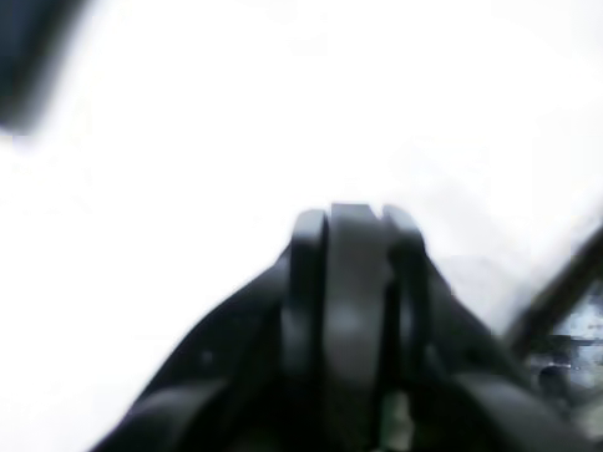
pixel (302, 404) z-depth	9.1 centimeters
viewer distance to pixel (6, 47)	25.0 centimeters
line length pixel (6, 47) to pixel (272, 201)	10.9 centimeters
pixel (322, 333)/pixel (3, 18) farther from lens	pixel (3, 18)
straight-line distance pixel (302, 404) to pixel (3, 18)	21.1 centimeters
